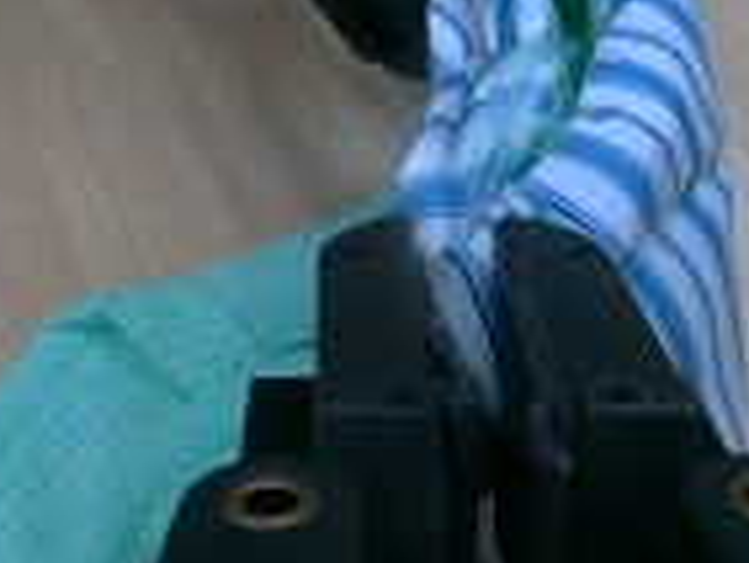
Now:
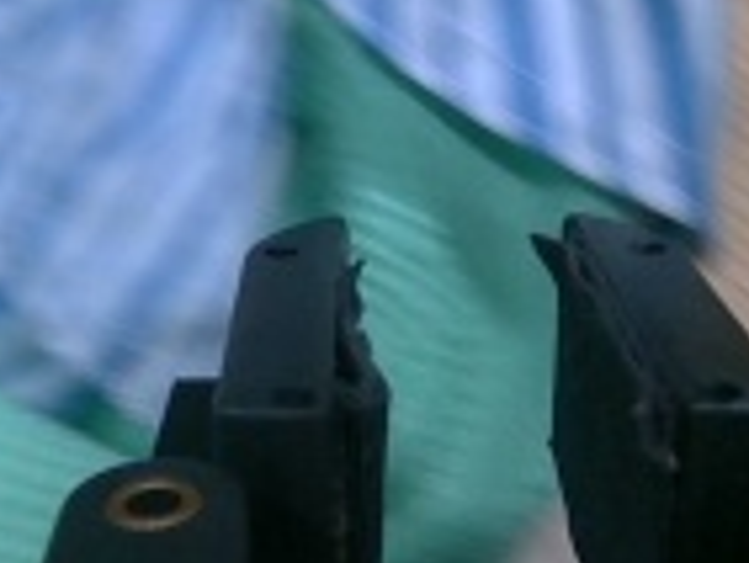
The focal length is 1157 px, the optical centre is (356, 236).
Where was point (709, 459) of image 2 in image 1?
on the gripper
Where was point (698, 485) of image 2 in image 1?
on the gripper
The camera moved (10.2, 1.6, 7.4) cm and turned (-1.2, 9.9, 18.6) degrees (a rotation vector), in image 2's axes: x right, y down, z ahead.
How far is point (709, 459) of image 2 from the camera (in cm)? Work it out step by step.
In image 1: it moves with the camera, so can't triangulate
Estimated depth: about 7.2 cm
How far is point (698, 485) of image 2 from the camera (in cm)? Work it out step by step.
In image 1: it moves with the camera, so can't triangulate
Estimated depth: about 7.3 cm
